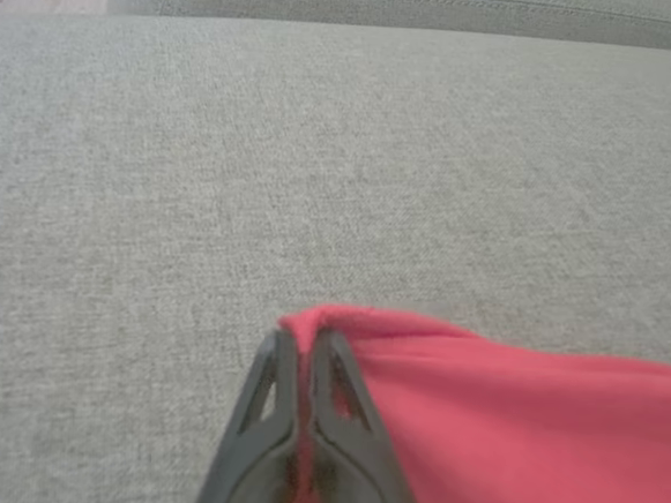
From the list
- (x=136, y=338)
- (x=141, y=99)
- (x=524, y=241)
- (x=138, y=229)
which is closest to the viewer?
(x=136, y=338)

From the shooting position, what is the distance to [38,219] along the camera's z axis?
0.453 ft

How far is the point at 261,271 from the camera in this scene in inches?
5.39

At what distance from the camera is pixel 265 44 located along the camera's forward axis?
0.239 metres

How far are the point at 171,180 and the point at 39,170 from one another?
1.42 inches

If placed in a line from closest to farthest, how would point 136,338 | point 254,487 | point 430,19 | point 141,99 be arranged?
point 254,487 < point 136,338 < point 141,99 < point 430,19

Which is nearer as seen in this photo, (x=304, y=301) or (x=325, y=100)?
(x=304, y=301)

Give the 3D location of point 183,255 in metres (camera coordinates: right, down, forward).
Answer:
(-0.037, 0.001, 0.137)

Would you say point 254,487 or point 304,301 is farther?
point 304,301

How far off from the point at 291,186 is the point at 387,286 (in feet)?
0.145

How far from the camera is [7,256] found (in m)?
0.128

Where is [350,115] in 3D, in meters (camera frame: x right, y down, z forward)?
(0.005, -0.047, 0.200)

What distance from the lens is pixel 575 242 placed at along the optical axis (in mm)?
166

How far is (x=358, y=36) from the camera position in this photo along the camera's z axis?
257 millimetres

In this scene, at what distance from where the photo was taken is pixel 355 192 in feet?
0.547

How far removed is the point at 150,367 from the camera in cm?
11.3

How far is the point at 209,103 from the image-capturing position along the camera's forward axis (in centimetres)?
19.3

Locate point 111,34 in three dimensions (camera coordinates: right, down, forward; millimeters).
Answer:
(-91, -89, 230)

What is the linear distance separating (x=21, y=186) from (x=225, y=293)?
0.217 feet

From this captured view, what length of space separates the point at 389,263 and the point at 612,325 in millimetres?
58

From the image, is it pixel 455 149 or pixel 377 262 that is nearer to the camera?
pixel 377 262

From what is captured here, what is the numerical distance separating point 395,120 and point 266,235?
0.261 ft

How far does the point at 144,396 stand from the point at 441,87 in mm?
172
